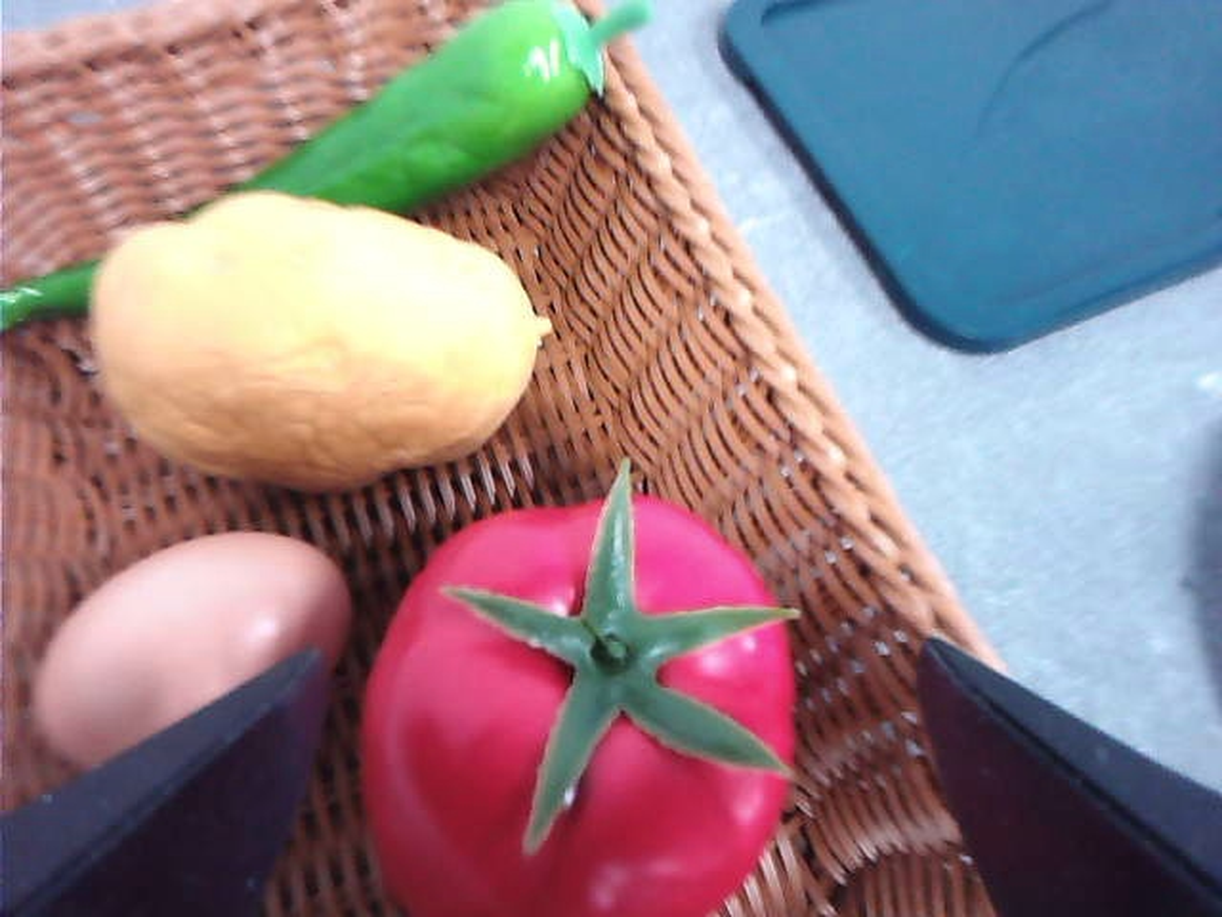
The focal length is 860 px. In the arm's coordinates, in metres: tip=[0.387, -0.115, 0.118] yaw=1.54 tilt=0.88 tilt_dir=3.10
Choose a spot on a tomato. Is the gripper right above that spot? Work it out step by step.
Tomato: at (583, 709)
Where the gripper would land: (631, 695)
Gap right in the image ≈ -0.008 m
Gap up in the image ≈ -0.002 m
Image right, in the arm's axes = (cos(yaw), sin(yaw)) = (cos(1.54), sin(1.54)) = (0.031, 1.000)
Image up, in the arm's axes = (-sin(yaw), cos(yaw)) = (-1.000, 0.031)
Move = gap right × image right + gap up × image up = -0.008 × (0.031, 1.000) + (-0.002) × (-1.000, 0.031) = (0.002, -0.008) m
New position = tip + move = (0.387, -0.115) + (0.002, -0.008) = (0.389, -0.123) m
Distance to move = √(0.002² + (-0.008)²) = 0.008 m
Lined up (within 0.02 m)? 0.008 < 0.02, so yes
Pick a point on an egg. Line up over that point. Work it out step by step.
Egg: at (182, 631)
Where the gripper would land: (631, 695)
Gap right in the image ≈ -0.086 m
Gap up in the image ≈ 0.019 m
Image right, in the arm's axes = (cos(yaw), sin(yaw)) = (cos(1.54), sin(1.54)) = (0.031, 1.000)
Image up, in the arm's axes = (-sin(yaw), cos(yaw)) = (-1.000, 0.031)
Move = gap right × image right + gap up × image up = -0.086 × (0.031, 1.000) + 0.019 × (-1.000, 0.031) = (-0.022, -0.085) m
New position = tip + move = (0.387, -0.115) + (-0.022, -0.085) = (0.365, -0.200) m
Distance to move = √((-0.022)² + (-0.085)²) = 0.088 m
Lined up already (within 0.02 m)? 0.088 ≥ 0.02, so no
